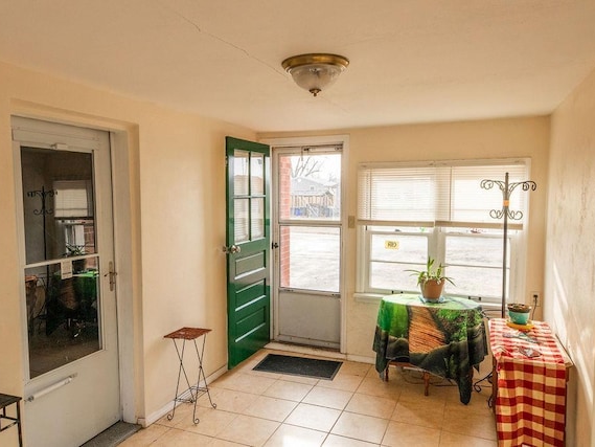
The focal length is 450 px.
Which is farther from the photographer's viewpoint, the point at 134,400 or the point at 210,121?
the point at 210,121

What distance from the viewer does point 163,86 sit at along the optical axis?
2.64m

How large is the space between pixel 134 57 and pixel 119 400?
2412 mm

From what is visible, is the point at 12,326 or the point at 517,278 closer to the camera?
the point at 12,326

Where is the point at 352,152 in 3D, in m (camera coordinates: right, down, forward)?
(0.54, -0.69, 4.37)

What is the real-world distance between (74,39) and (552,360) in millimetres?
2995

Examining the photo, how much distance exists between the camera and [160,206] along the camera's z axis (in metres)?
3.26

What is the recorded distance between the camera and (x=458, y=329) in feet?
11.8

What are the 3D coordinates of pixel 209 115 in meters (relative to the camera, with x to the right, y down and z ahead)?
(-0.73, -0.90, 3.69)

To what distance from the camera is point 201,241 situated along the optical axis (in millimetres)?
3780

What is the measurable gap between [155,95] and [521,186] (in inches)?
120

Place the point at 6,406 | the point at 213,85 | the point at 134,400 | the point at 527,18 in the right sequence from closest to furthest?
1. the point at 527,18
2. the point at 6,406
3. the point at 213,85
4. the point at 134,400

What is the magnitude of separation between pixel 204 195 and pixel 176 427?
182cm

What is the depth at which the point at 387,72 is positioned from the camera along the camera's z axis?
2.37 meters

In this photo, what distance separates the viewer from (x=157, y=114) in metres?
3.20

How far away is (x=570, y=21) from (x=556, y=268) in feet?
6.57

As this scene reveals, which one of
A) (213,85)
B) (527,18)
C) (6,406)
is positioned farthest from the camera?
(213,85)

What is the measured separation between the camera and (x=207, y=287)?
12.8ft

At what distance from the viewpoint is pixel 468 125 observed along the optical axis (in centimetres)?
397

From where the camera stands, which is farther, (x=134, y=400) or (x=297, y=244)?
(x=297, y=244)

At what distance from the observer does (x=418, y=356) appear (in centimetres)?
370

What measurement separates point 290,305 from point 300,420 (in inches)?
66.3

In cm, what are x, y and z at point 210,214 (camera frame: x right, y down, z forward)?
(-77, -8, 391)
